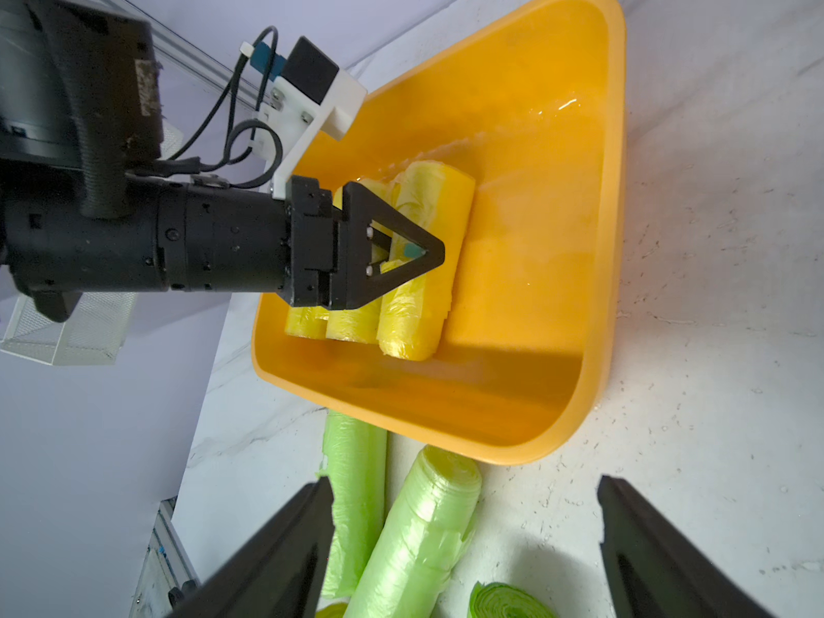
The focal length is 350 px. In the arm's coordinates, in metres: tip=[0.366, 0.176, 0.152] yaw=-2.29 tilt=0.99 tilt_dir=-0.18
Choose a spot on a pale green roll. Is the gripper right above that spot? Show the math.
Pale green roll: pixel (495, 599)
Spot straight below the gripper: (610, 467)
Offset right in the image ~ -0.063 m
Offset up in the image ~ -0.066 m
Image right, in the arm's axes = (cos(yaw), sin(yaw)) = (cos(-2.29), sin(-2.29)) = (-0.659, -0.752)
Image up, in the arm's axes = (-sin(yaw), cos(yaw)) = (0.752, -0.659)
Move = offset right * image right + offset up * image up = -0.063 * (-0.659, -0.752) + (-0.066) * (0.752, -0.659) = (-0.008, 0.091) m
Target = tip + move = (0.366, 0.176) + (-0.008, 0.091) = (0.358, 0.267) m
Distance to move = sqrt((-0.008)**2 + 0.091**2) = 0.091 m
Lined up (within 0.02 m)? 0.091 >= 0.02, so no
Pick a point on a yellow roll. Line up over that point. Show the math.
Yellow roll: pixel (433, 189)
Spot straight below the gripper: (610, 467)
Offset right in the image ~ -0.090 m
Offset up in the image ~ 0.179 m
Image right, in the arm's axes = (cos(yaw), sin(yaw)) = (cos(-2.29), sin(-2.29)) = (-0.659, -0.752)
Image up, in the arm's axes = (-sin(yaw), cos(yaw)) = (0.752, -0.659)
Move = offset right * image right + offset up * image up = -0.090 * (-0.659, -0.752) + 0.179 * (0.752, -0.659) = (0.194, -0.050) m
Target = tip + move = (0.366, 0.176) + (0.194, -0.050) = (0.560, 0.126) m
Distance to move = sqrt(0.194**2 + (-0.050)**2) = 0.200 m
Already lined up (within 0.02 m)? 0.200 >= 0.02, so no
